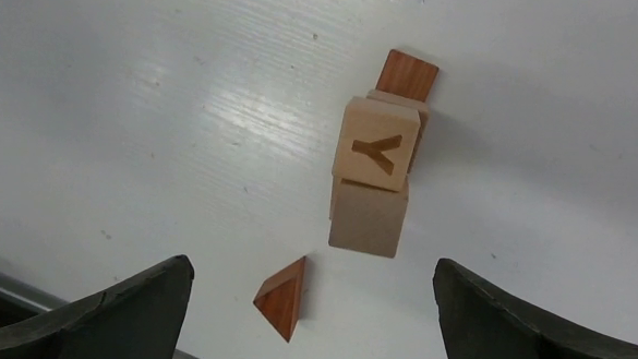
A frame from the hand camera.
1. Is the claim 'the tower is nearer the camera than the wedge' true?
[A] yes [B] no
[A] yes
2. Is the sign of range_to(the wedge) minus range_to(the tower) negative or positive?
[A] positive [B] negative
[A] positive
